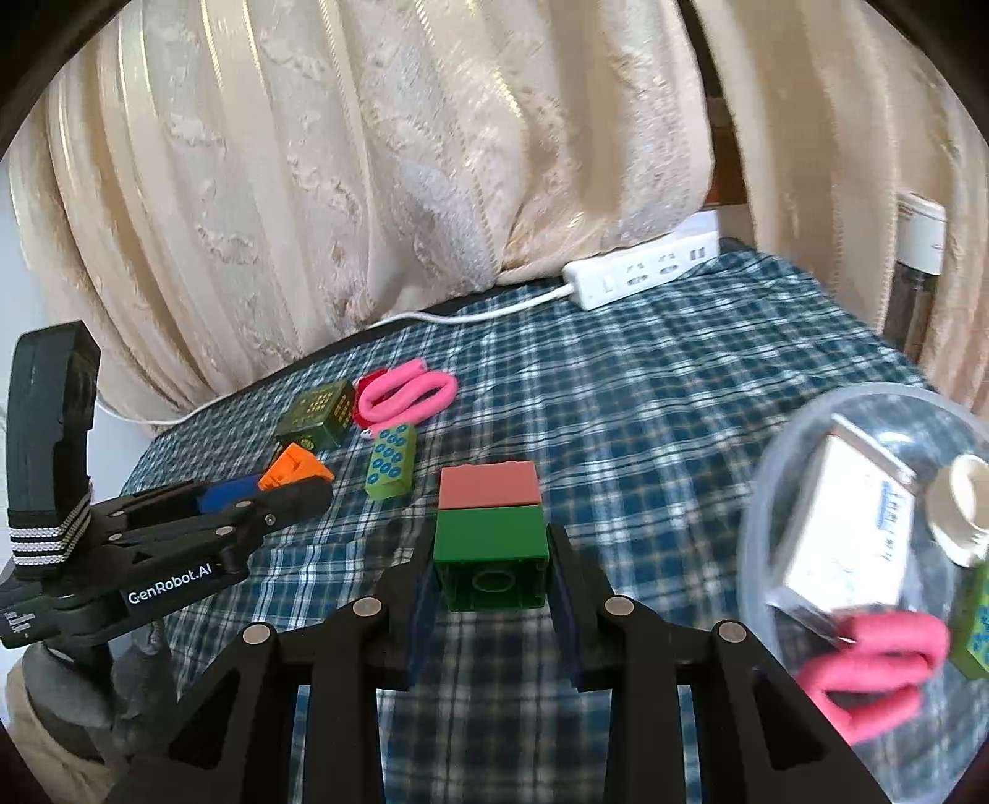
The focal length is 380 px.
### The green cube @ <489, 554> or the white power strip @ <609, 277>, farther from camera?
the white power strip

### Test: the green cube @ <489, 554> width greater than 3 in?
no

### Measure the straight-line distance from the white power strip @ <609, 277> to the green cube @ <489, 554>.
~12.6 in

